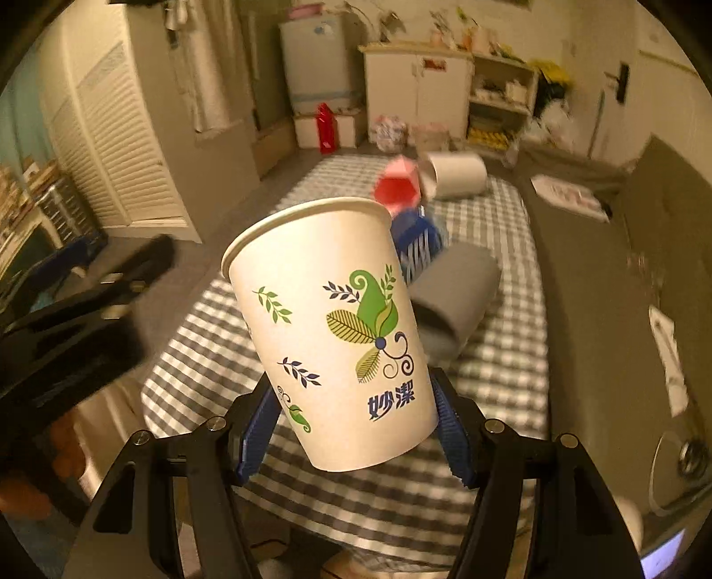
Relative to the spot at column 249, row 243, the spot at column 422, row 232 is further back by 17.6 centimeters.
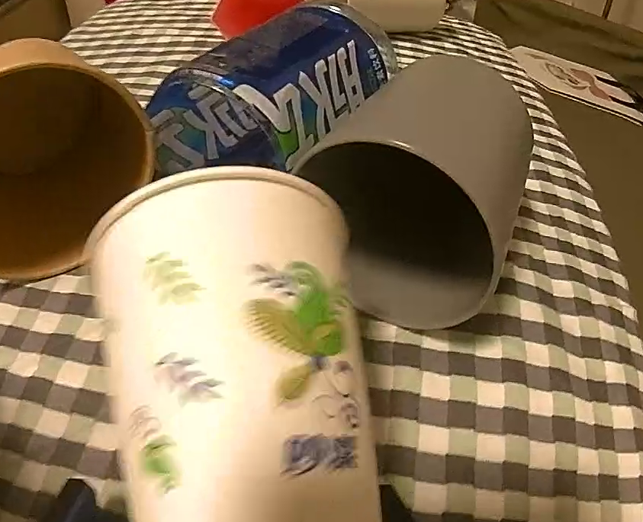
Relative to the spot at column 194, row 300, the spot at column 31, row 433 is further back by 3.7 centimeters.
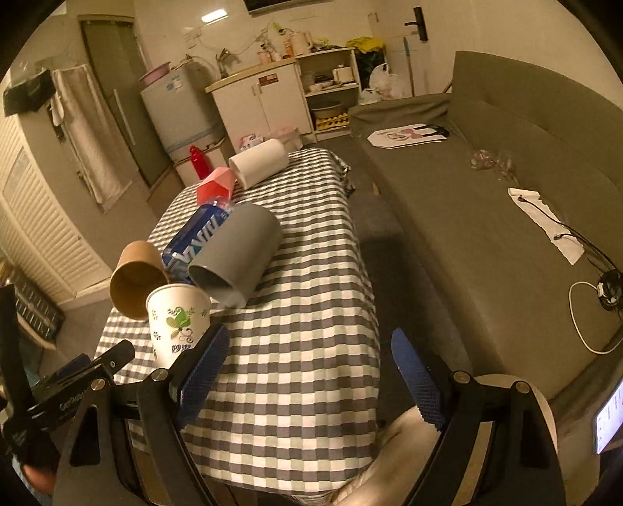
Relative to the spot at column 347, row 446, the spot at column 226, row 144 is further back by 173.5 centimeters.
